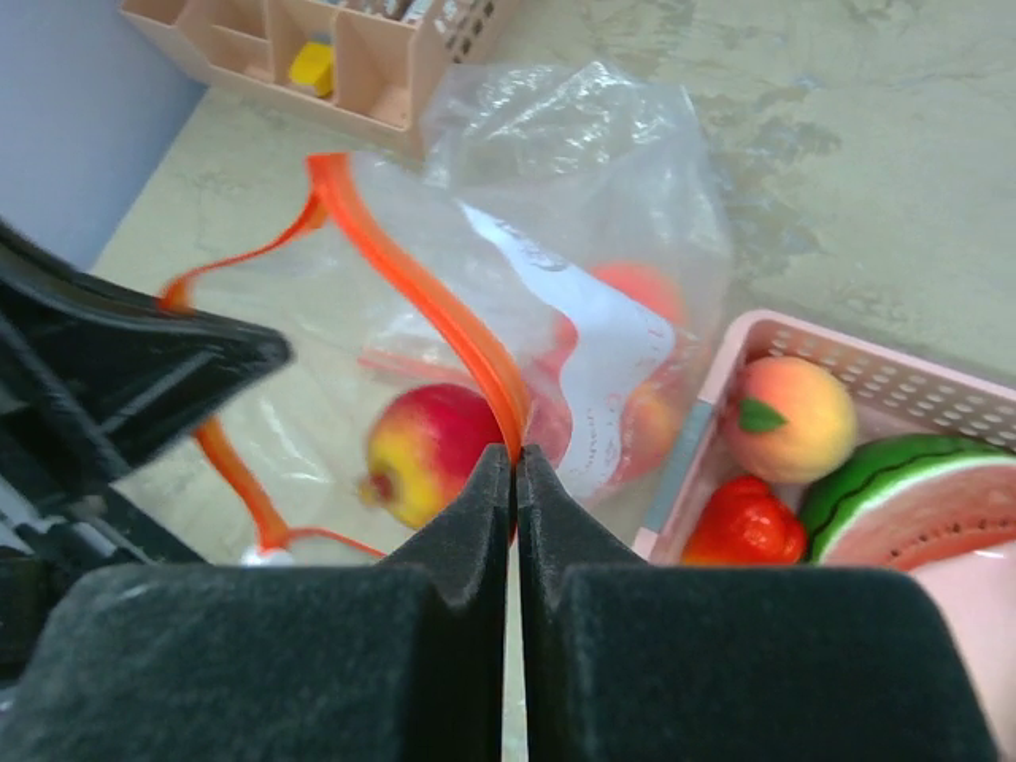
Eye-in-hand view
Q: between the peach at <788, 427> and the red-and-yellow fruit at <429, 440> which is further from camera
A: The peach is further.
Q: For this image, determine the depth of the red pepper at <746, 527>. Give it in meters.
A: Approximately 0.358 m.
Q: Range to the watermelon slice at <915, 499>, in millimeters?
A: It's roughly 337 mm from the lens.
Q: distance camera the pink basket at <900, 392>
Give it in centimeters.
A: Estimated at 36.2 cm.
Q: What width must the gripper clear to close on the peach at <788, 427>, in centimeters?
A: Approximately 7.5 cm.
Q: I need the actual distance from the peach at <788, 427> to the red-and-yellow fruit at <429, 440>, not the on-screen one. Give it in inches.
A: They're about 7.9 in apart.
